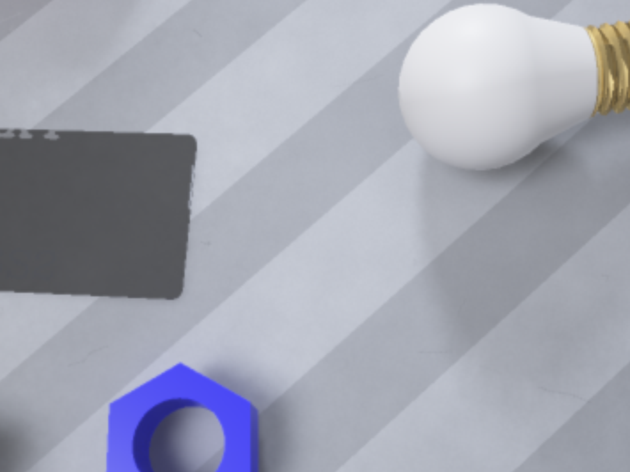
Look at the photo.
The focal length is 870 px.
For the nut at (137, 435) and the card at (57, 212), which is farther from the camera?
The card is deeper.
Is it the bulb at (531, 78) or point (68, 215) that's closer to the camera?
The bulb at (531, 78), it seems.
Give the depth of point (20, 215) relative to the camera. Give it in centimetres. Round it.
Estimated at 27 centimetres.
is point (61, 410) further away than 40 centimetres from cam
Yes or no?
No
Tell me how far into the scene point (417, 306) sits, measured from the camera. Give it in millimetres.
Close to 259 millimetres.
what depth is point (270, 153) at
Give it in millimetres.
276 millimetres.
